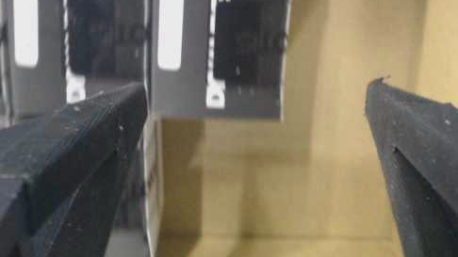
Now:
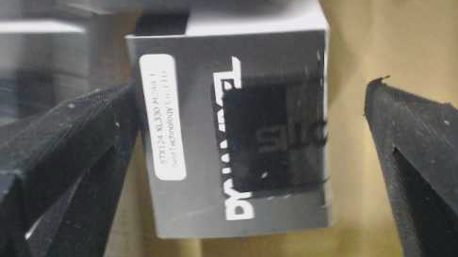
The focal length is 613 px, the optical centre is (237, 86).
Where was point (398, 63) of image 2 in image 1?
[381, 29]
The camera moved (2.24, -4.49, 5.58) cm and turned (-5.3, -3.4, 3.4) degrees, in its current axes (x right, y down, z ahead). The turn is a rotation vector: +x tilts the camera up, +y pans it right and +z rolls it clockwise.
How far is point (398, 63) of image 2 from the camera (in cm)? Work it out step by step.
In image 1: (381, 29)
Lens distortion: small
With the camera's turn undone = (381, 29) rotated by (5.3, 3.4, -3.4) degrees = (417, -40)
Shift in y = -40 - 63 = -103 px
Pixels from centre = -40 - 86 = -126 px
Depth = (focal length * move down - pixels from centre * move ahead) / shift = (613 * (-4.49) - (-126) * 5.58) / (-103) = (-2752.37 - (-703.08)) / (-103) = -2049.29 / (-103) = 19.9 cm
